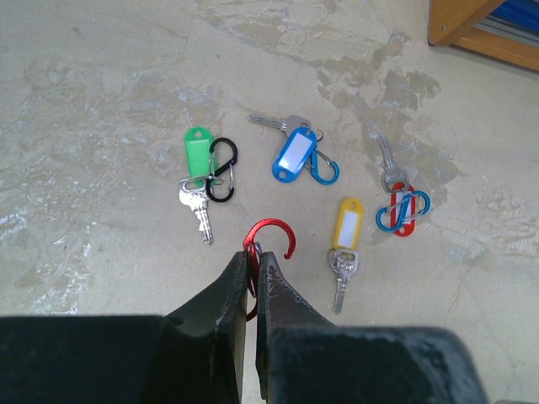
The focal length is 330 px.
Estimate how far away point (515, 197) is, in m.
0.32
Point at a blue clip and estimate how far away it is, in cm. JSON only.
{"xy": [323, 169], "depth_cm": 27.9}
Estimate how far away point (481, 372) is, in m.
0.29
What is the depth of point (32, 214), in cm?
22.7
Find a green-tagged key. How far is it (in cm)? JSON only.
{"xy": [198, 160], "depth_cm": 25.3}
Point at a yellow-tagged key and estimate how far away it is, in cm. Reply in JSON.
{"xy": [345, 241], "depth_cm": 27.5}
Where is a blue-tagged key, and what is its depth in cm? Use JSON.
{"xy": [292, 156], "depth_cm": 26.6}
